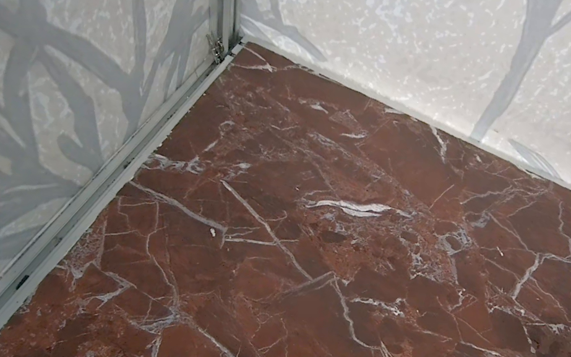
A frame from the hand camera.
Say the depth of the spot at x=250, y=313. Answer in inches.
The depth is 14.4 in.
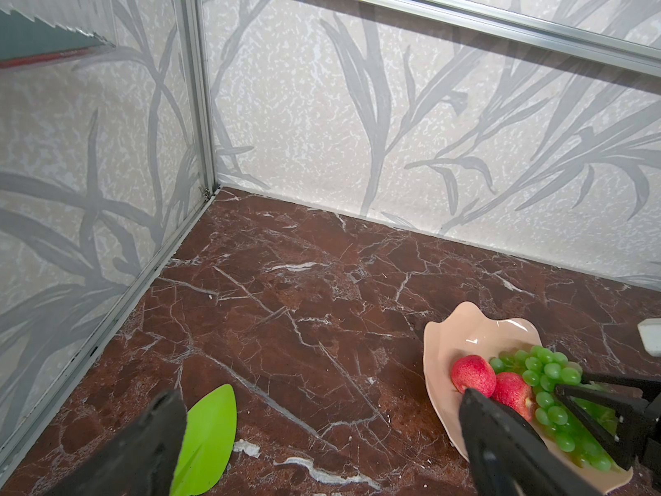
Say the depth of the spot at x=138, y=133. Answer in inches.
The depth is 17.2 in.
